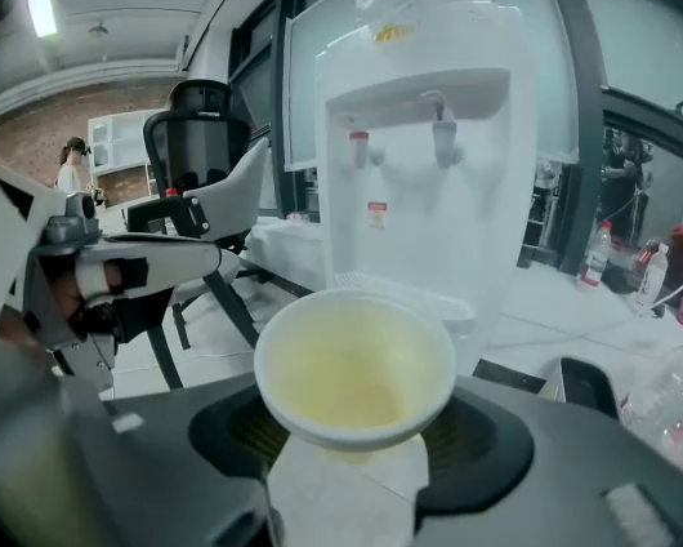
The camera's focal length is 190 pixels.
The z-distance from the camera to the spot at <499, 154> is 5.9 inches.
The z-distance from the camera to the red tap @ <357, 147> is 8.7 inches.
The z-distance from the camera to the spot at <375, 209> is 11.4 inches.
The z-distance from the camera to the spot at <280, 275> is 47.4 inches.
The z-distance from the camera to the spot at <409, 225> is 10.3 inches.
